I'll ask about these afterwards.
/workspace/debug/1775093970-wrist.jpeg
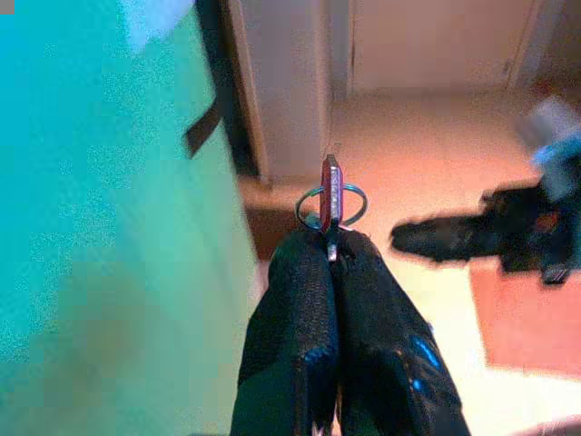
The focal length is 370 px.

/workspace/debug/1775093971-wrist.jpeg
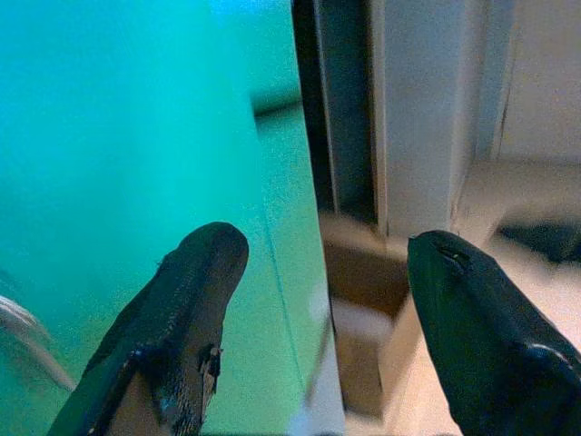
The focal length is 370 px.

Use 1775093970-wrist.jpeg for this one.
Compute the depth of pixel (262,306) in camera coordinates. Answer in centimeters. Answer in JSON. {"result_cm": 6.9}
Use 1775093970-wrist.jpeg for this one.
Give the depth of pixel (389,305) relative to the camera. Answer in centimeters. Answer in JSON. {"result_cm": 6.5}
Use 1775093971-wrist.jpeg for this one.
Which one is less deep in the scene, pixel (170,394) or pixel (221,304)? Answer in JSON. {"result": "pixel (170,394)"}
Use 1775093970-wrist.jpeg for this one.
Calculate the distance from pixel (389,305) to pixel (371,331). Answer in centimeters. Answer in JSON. {"result_cm": 0.6}
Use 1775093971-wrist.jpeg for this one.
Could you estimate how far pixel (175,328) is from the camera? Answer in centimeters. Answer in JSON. {"result_cm": 6.1}
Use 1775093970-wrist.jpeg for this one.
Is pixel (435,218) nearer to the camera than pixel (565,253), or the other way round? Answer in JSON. {"result": "pixel (565,253)"}
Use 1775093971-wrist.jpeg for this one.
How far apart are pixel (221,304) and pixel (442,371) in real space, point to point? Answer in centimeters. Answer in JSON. {"result_cm": 5.0}
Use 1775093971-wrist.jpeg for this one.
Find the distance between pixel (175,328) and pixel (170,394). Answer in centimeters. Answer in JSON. {"result_cm": 1.1}
